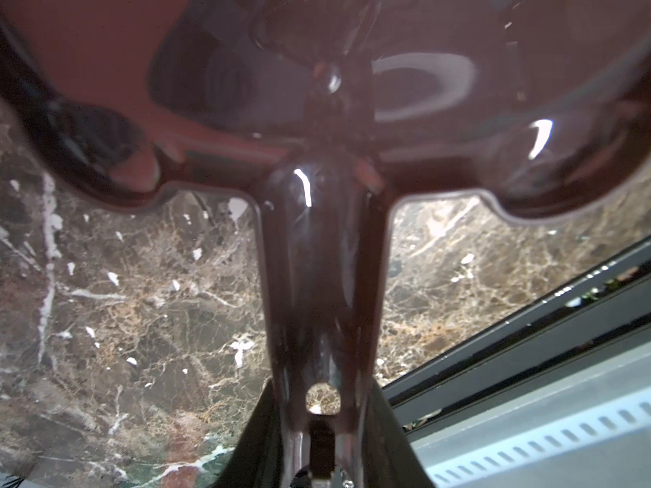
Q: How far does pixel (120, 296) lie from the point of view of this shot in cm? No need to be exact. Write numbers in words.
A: Sixteen centimetres.
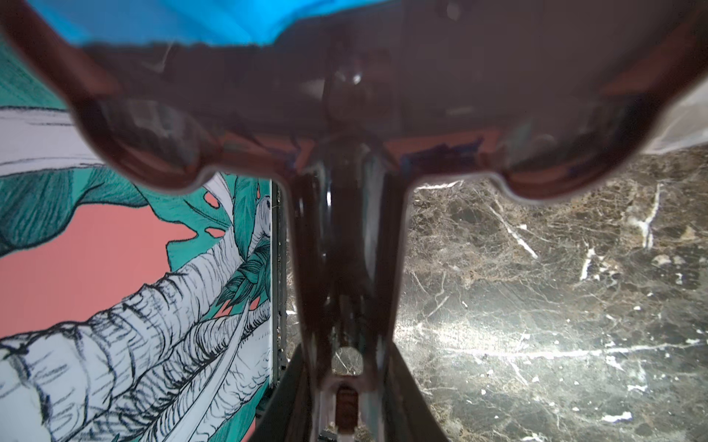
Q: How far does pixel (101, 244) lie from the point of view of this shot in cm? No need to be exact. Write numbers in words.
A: Twenty-three centimetres.
